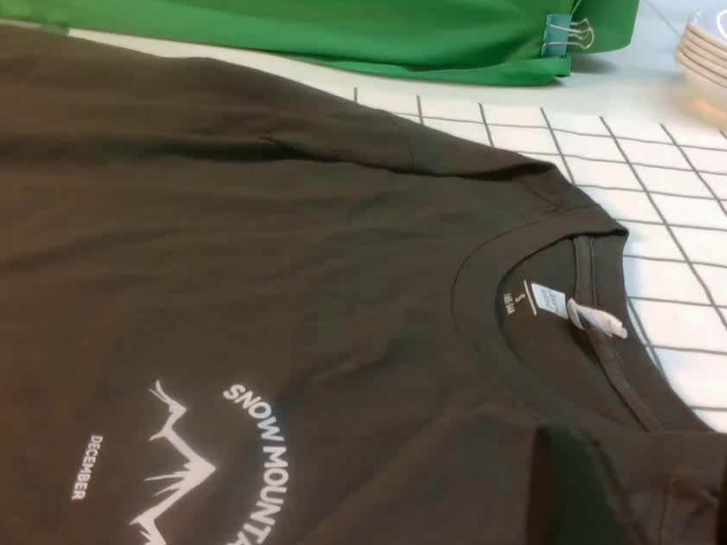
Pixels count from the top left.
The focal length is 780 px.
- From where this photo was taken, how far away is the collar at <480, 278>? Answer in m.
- 0.402 m
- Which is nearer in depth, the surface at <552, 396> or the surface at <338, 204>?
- the surface at <552, 396>
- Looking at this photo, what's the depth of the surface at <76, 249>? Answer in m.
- 0.389 m
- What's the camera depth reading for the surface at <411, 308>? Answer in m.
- 0.376 m
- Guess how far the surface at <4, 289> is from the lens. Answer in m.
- 0.358 m
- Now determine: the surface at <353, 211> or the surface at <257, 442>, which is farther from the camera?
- the surface at <353, 211>
